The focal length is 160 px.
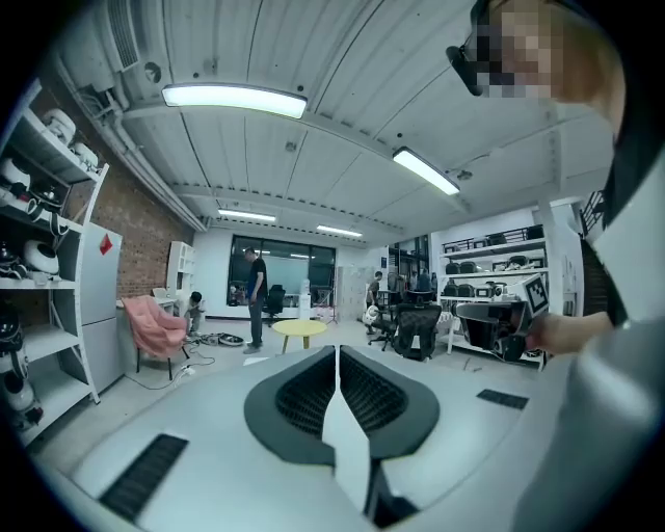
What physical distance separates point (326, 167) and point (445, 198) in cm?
219.8

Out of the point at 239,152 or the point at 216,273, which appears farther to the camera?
the point at 216,273

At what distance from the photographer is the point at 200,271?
3.849 meters

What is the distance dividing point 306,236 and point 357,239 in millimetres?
1831

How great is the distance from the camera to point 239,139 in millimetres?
1520

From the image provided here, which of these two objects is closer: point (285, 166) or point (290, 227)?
point (285, 166)

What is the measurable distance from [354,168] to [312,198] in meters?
1.252

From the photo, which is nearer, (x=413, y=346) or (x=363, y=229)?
(x=413, y=346)

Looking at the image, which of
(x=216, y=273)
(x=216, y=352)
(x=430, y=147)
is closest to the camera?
(x=430, y=147)

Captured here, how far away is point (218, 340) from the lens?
231.4cm

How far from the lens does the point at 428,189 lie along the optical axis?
2.421m

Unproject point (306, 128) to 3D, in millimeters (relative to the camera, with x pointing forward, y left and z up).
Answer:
(1229, 287, 1371)

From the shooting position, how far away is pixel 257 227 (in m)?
4.722

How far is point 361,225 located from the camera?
421.2cm

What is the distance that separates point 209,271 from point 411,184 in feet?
18.386

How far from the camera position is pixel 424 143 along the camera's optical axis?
151.1 centimetres

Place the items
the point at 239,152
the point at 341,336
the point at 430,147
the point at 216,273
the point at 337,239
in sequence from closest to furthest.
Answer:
1. the point at 430,147
2. the point at 239,152
3. the point at 341,336
4. the point at 216,273
5. the point at 337,239

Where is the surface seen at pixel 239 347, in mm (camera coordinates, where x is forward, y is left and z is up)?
(2392, 1717, -1434)

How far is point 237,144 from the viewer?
5.253 feet

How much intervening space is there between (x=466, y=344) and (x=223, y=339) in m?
4.404

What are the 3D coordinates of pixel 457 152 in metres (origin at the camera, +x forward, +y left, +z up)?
(1.487, -1.625, 1.540)

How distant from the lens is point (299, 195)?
3010 millimetres

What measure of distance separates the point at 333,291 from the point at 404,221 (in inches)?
132.18
